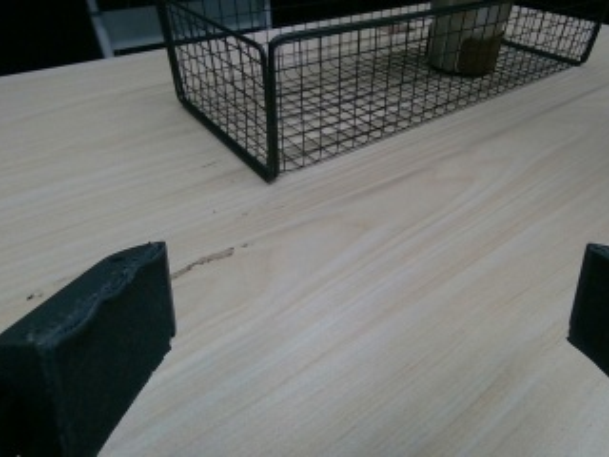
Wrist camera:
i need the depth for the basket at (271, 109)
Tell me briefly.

The basket at (271, 109) sits about 21.7 cm away.

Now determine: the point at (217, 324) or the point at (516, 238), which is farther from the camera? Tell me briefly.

The point at (516, 238) is further.

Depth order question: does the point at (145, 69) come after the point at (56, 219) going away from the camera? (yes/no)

yes

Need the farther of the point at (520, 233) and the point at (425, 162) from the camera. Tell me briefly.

The point at (425, 162) is more distant.

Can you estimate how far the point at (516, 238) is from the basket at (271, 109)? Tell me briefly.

That's roughly 14.2 cm.

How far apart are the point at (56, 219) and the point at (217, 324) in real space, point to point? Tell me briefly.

Approximately 12.0 cm.

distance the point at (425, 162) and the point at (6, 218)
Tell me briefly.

It comes to 24.0 cm.

